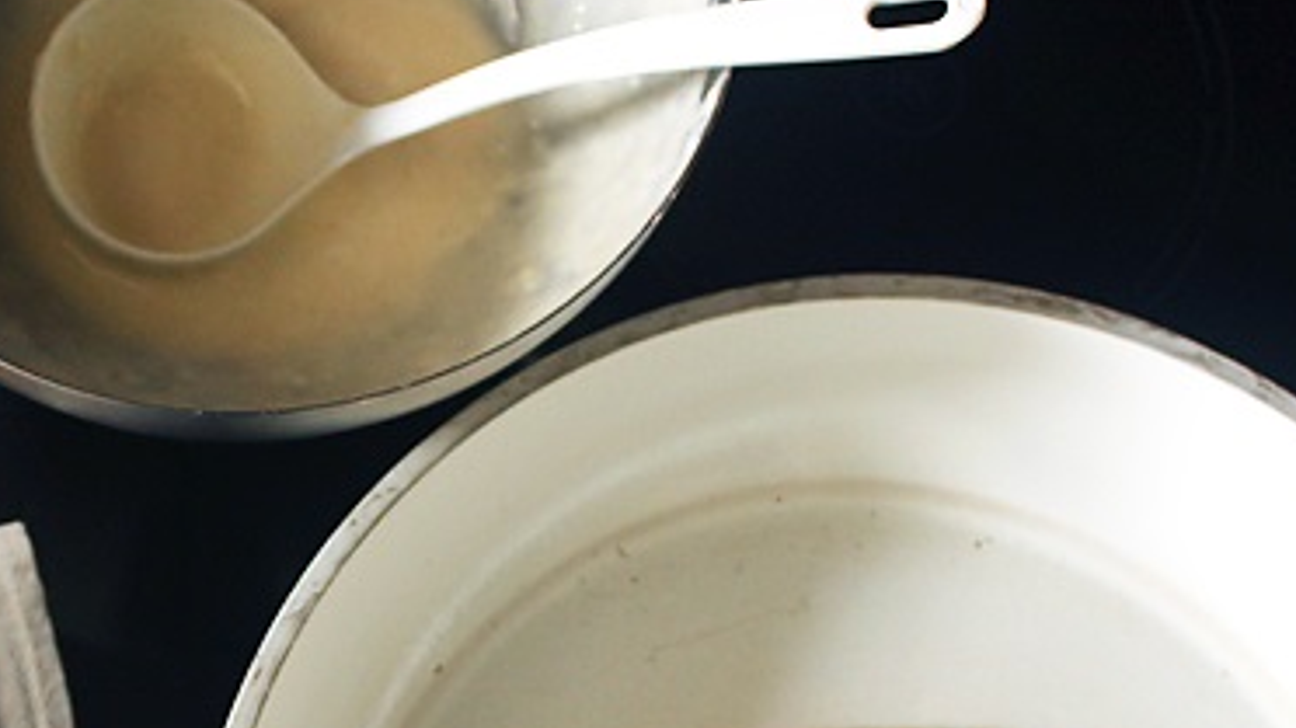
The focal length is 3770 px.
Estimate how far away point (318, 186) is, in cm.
94.5
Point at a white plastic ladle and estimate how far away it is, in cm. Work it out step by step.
Pixel: (270, 127)
Edge pixels: (40, 141), (980, 8)
Apparent span = sqrt((980 - 40)^2 + (141 - 8)^2) = 949 px
Actual span ≈ 23.9 cm
Distance = focal length * actual span / apparent span = 3770 * 23.9 / 949 = 94.9 cm
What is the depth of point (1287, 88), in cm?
97.4
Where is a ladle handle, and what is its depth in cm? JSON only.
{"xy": [705, 47], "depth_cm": 88.9}
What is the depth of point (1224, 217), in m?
0.97
